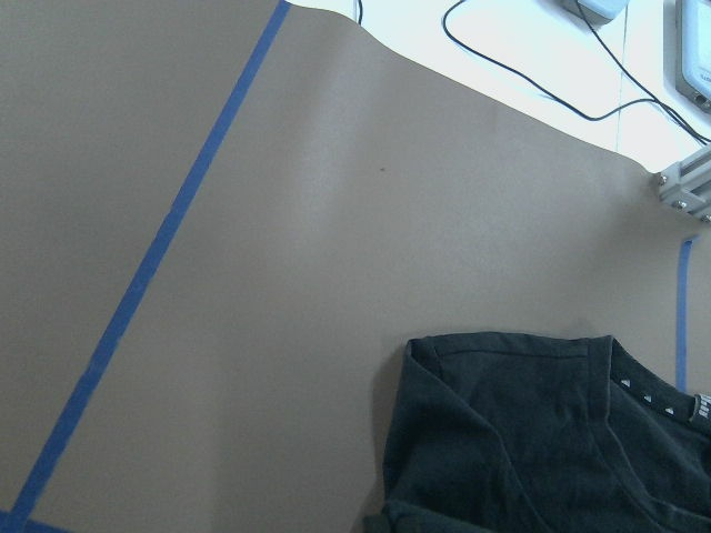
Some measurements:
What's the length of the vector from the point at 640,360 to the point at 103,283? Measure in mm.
389 mm.

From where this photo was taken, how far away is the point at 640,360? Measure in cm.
40.2 cm.

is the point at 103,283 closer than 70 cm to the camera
Yes.

